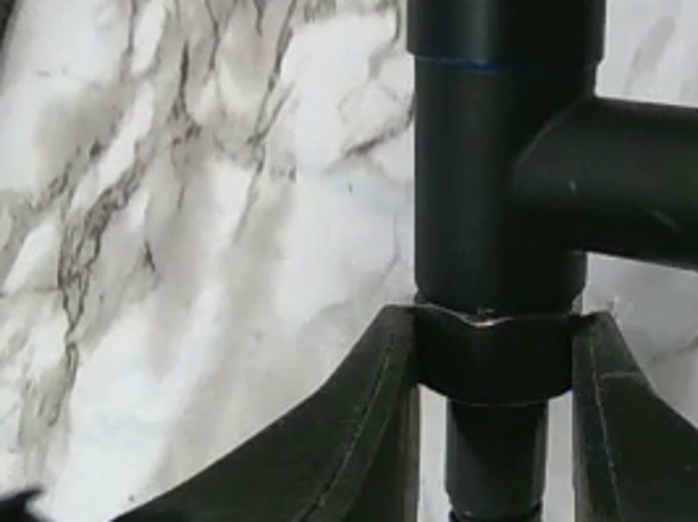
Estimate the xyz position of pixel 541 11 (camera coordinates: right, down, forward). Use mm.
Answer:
(23, -30, 122)

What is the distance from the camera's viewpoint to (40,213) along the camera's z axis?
0.296 metres

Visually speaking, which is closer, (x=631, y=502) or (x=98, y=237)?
(x=631, y=502)

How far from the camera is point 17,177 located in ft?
0.991

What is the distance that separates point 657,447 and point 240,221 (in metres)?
0.188

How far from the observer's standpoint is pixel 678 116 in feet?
0.392

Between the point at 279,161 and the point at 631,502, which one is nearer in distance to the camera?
the point at 631,502

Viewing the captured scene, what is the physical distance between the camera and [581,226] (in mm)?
124

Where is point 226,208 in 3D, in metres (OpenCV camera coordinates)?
(-0.030, -0.014, 0.274)

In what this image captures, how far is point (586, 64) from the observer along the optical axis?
126 mm

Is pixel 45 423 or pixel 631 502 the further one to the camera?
pixel 45 423

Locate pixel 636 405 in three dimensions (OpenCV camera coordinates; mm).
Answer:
(30, 15, 105)

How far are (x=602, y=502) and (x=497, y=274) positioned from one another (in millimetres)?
48

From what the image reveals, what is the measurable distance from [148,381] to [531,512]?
0.492 ft

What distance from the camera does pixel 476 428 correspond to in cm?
14.0

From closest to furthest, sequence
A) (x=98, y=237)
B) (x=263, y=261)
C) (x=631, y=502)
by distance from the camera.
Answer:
(x=631, y=502) → (x=263, y=261) → (x=98, y=237)

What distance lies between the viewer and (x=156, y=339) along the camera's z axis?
27.5 centimetres

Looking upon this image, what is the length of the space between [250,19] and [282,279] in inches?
2.85

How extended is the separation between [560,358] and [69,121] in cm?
20.1

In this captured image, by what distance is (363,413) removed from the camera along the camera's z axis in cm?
10.8

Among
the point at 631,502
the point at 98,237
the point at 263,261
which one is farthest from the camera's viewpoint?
the point at 98,237

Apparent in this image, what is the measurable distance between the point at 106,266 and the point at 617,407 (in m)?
0.201

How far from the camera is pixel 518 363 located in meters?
0.133
